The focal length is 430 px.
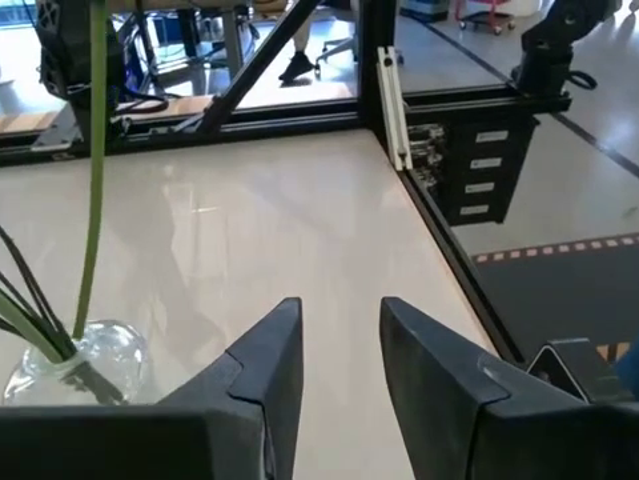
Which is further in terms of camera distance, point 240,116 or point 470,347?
point 240,116

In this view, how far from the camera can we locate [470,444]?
0.06 meters

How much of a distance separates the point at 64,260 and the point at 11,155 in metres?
0.25

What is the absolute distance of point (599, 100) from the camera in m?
2.60

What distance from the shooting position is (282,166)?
0.53 metres

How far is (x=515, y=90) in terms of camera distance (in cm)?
62.8

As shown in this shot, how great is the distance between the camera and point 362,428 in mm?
271

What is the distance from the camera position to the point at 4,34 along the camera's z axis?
3.33 meters

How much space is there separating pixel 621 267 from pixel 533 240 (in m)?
0.29

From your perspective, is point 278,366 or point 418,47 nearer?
point 278,366

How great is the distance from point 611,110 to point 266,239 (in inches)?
109.74

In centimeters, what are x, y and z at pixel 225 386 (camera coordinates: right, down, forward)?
(-1.4, 2.2, 6.3)

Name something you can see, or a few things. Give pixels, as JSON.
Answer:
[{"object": "clear vase", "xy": [89, 359]}]

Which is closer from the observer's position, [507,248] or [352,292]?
[352,292]

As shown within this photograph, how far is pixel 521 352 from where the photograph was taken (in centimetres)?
31.0

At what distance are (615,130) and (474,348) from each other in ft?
9.08

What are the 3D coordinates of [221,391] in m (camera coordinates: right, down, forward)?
(-0.014, 0.022, 0.061)

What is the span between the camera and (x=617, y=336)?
1302 mm
